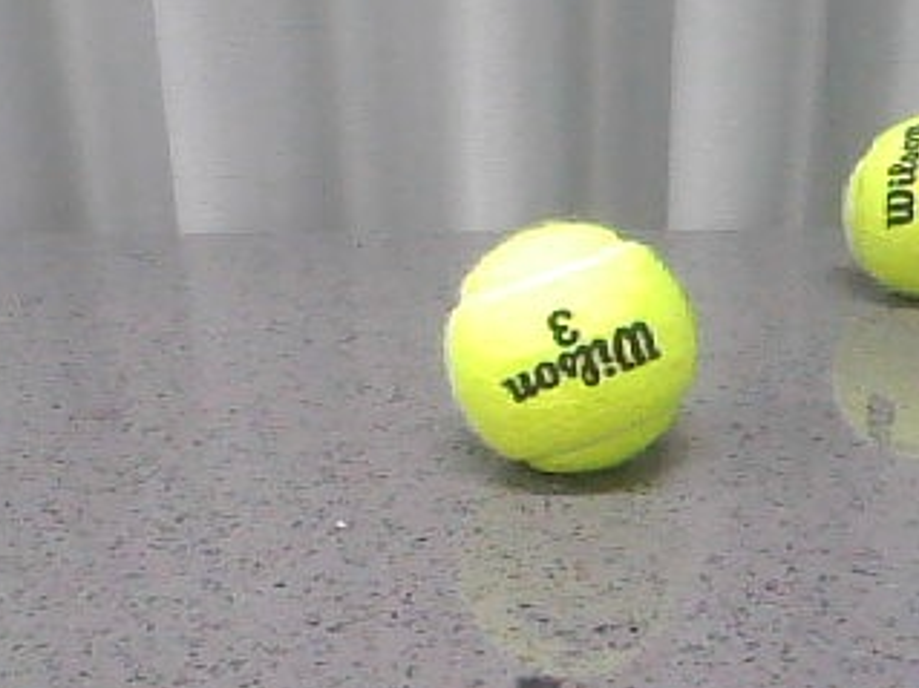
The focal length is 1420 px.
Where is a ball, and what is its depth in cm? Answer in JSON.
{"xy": [574, 329], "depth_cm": 35.2}
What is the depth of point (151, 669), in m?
0.297
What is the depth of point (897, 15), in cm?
61.5
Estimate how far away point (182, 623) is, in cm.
31.6
